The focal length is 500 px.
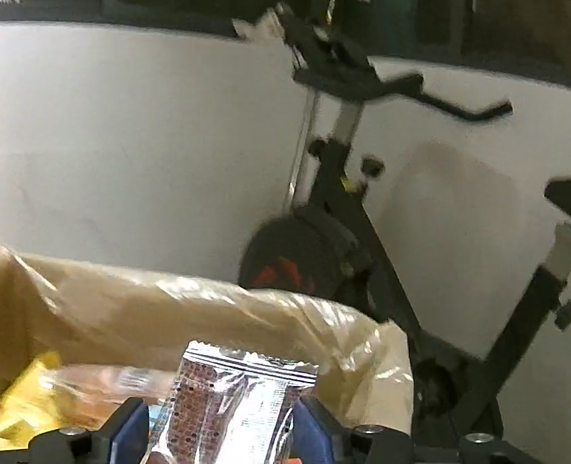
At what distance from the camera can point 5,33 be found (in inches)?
38.78

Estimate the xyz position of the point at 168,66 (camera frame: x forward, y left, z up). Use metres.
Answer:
(1.274, 0.303, 0.453)

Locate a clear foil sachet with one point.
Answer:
(222,447)

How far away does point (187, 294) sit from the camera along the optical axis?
0.324 m

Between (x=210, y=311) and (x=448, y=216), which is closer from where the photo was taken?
(x=210, y=311)

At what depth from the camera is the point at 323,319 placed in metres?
0.309

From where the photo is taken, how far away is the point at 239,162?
4.870 ft

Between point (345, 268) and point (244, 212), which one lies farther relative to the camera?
point (244, 212)

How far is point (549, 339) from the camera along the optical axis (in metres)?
1.094

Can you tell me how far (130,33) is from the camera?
118.7 cm

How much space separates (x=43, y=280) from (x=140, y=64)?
103.0cm

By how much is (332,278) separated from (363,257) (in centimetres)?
8.8

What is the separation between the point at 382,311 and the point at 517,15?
2.808 feet

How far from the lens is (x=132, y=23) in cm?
125.2

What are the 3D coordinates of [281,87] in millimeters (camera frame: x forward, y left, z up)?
(1530, 5, 454)

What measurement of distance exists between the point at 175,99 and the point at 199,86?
0.084m

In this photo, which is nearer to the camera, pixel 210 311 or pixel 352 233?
pixel 210 311

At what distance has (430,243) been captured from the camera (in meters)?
1.367
